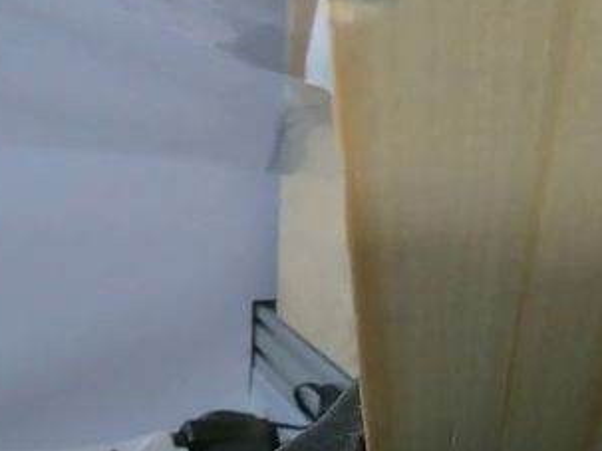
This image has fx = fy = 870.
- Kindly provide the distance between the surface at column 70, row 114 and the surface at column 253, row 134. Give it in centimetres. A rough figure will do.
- 16 cm.
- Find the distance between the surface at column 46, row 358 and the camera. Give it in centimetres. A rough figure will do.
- 82 cm.
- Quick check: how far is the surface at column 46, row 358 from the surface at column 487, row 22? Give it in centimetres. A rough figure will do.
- 82 cm.
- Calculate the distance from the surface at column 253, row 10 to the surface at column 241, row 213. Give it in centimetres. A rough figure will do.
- 19 cm.
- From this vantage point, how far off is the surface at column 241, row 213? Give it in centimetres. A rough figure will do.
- 85 cm.
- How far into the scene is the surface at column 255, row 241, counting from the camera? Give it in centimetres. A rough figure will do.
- 86 cm.
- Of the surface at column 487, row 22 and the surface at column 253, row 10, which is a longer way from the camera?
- The surface at column 253, row 10.
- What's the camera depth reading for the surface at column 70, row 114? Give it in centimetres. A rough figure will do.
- 79 cm.
